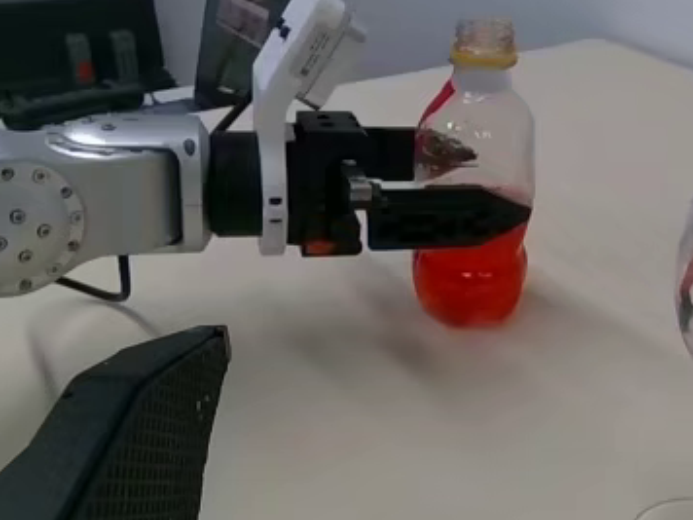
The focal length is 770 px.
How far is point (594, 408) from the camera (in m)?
0.36
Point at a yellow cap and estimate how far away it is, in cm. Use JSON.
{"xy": [485, 41], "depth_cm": 36.0}
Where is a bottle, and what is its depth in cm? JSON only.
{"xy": [468, 287], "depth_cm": 40.5}
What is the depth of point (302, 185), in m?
0.35
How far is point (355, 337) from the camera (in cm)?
40.8
